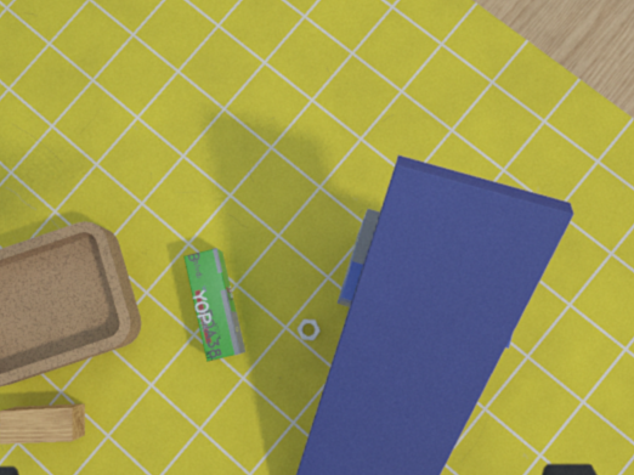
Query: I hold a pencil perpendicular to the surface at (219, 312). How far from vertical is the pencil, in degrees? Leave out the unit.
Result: 0
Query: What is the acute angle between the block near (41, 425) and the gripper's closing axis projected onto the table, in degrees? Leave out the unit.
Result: 3
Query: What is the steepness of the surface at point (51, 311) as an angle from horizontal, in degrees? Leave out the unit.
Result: 0
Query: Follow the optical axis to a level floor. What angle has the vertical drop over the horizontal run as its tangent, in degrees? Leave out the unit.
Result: 83
